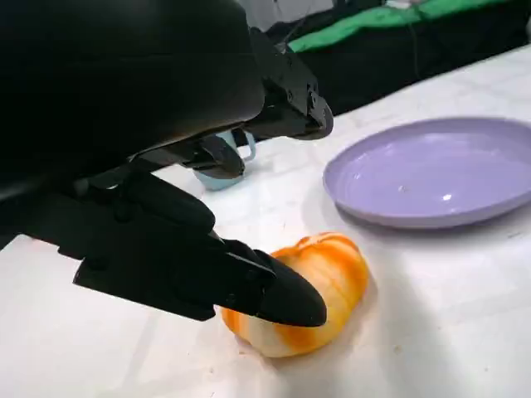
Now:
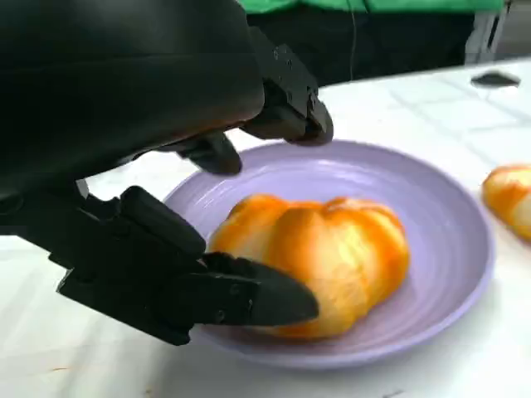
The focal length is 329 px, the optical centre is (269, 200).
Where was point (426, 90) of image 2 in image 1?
[495, 73]
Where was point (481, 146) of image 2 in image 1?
out of view
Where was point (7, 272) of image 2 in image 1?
[228, 235]
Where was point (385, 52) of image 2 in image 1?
[447, 50]
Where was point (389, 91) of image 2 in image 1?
[460, 81]
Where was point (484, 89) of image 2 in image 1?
out of view
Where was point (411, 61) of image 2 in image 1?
[474, 53]
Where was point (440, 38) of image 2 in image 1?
[500, 25]
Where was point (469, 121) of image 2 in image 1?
out of view
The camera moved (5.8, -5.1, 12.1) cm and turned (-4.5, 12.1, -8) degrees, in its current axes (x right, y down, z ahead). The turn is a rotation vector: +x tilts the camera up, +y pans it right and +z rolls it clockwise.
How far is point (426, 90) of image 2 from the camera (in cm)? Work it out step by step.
Same point in image 1: (495, 73)
Lens distortion: small
Corrected for the turn = (495, 73) rotated by (4.5, -12.1, 8) degrees = (424, 85)
Shift in y = 85 - 90 = -5 px, too small to triangulate
Depth by eye ≈ 43.4 cm
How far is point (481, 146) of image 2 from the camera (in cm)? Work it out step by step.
Same point in image 1: out of view, so can't triangulate
Depth by eye ≈ 30.0 cm
